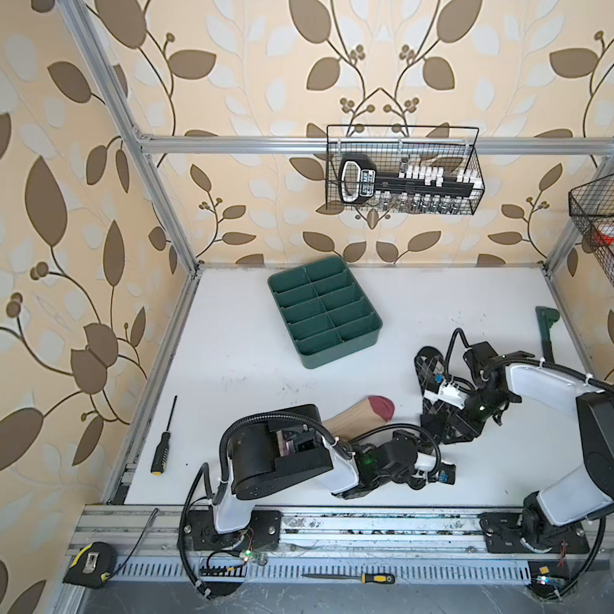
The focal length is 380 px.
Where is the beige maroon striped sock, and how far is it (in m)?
(370, 412), 0.901 m
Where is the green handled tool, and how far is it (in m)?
(547, 316), 1.071 m
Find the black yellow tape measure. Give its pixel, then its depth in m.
(91, 566), 0.688 m
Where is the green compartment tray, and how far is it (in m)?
(328, 311), 1.028 m
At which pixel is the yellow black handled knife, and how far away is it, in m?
(366, 577), 0.692 m
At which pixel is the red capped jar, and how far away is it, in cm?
(608, 234), 82.1 cm
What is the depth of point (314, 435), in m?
0.54
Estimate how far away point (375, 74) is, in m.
0.82
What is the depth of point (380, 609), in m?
0.68
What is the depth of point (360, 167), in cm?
82.2
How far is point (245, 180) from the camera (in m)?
1.03
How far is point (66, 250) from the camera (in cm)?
71.9
